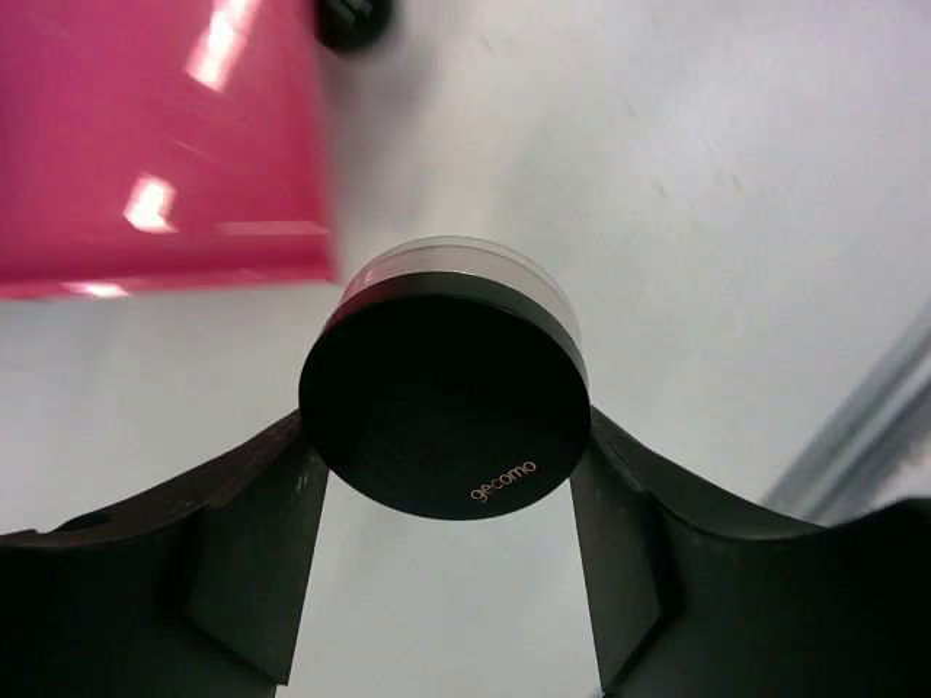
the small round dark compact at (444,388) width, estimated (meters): 0.058
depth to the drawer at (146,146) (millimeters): 273
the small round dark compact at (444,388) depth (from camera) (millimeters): 115
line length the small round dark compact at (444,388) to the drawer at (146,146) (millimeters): 245
